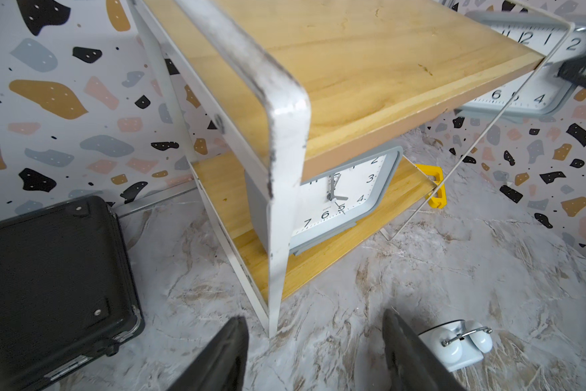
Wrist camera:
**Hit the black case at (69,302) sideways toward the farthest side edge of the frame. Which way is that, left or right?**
right

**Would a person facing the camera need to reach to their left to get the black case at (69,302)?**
no

